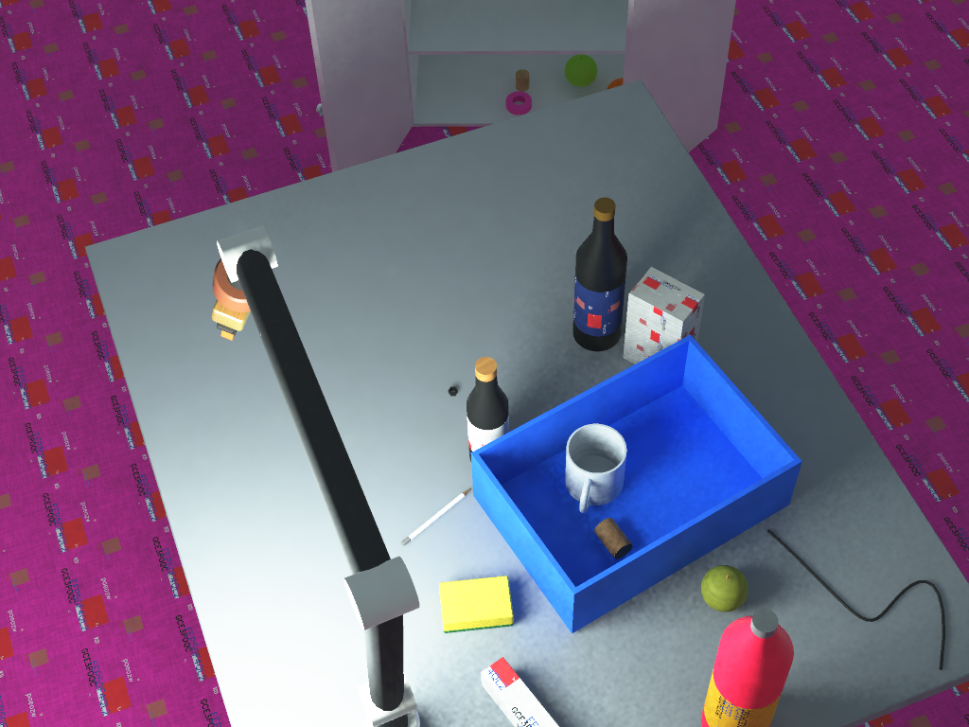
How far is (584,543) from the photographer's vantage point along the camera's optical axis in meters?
2.115

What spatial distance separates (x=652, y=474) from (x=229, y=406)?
0.654m

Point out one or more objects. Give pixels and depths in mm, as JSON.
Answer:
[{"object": "cylinder", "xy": [613, 538], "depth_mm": 2084}, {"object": "box", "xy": [660, 314], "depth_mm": 2162}]

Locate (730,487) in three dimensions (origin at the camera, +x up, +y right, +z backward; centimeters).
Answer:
(-18.1, 36.0, -216.4)

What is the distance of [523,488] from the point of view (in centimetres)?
217.0

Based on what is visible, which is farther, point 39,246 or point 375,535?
point 39,246

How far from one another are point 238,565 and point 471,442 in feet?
1.237

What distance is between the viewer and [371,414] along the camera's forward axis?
7.403 ft

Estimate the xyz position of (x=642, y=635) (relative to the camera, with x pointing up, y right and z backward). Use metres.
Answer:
(-0.375, 0.217, -2.034)

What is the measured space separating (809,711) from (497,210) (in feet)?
3.215

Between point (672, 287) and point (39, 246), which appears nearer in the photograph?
point (672, 287)

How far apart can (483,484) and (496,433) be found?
7.6cm

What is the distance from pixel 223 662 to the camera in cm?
202.6

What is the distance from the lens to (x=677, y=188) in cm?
250.7

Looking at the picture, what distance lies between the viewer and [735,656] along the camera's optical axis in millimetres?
1744

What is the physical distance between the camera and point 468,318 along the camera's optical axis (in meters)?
2.358

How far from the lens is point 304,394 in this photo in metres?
1.638

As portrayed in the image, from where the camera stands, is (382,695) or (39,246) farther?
(39,246)
